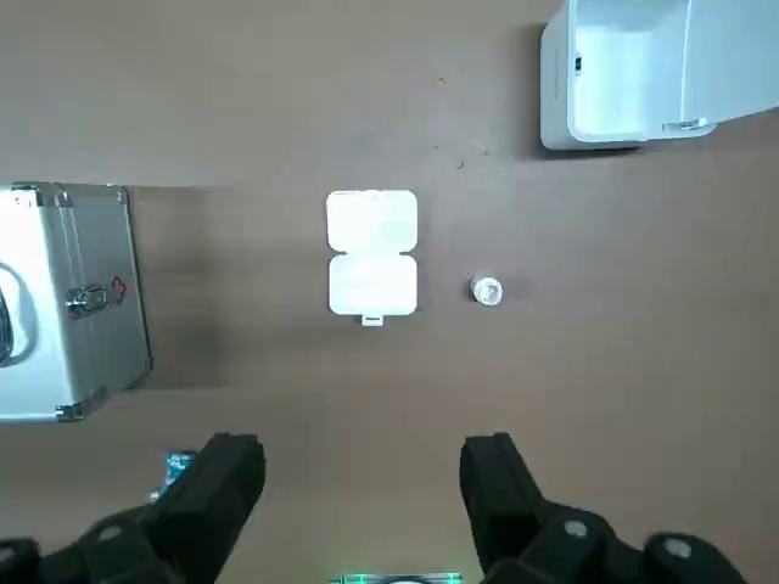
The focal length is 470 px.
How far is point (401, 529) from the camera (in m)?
0.684
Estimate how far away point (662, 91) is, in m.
0.524
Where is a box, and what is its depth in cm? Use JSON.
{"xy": [374, 254], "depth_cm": 59.1}
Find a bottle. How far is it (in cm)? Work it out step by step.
Position in the image: (487, 290)
Edge pixels: (470, 291), (503, 291)
Span in the image = 503 - 470 = 33 px
Physical span ≈ 3.9 cm
Distance from the camera = focal length × physical span / span in the image = 470 × 3.9 / 33 = 55.5 cm
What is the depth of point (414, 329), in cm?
62.3
